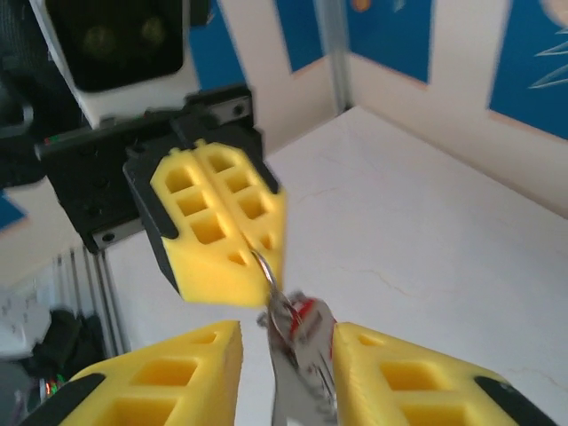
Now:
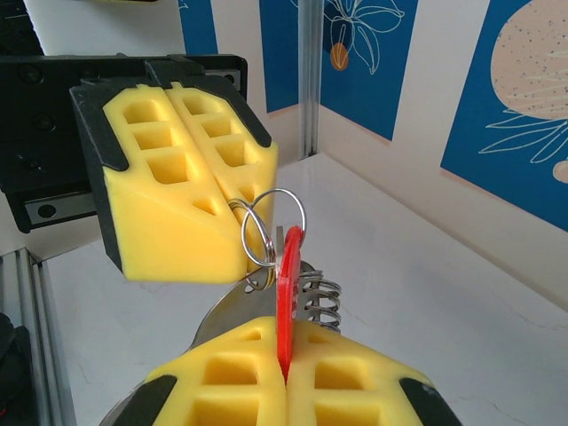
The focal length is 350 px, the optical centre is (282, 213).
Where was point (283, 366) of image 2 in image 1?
on the gripper
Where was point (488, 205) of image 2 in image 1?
[546, 148]
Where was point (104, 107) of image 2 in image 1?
moved
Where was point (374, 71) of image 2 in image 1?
[401, 6]
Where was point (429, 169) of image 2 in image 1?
[475, 112]
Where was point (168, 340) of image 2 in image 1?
[213, 316]
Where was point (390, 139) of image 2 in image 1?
[427, 82]
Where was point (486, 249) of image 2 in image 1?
[547, 198]
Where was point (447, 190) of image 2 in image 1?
[496, 134]
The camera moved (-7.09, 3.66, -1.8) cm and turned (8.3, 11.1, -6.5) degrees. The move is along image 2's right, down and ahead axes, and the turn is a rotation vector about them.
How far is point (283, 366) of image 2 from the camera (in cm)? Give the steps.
In image 1: it moves with the camera, so can't triangulate
Depth by eye ≈ 6.8 cm
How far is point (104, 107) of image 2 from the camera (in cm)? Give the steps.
In image 1: it moved, so can't triangulate
Depth by eye ≈ 9.9 cm
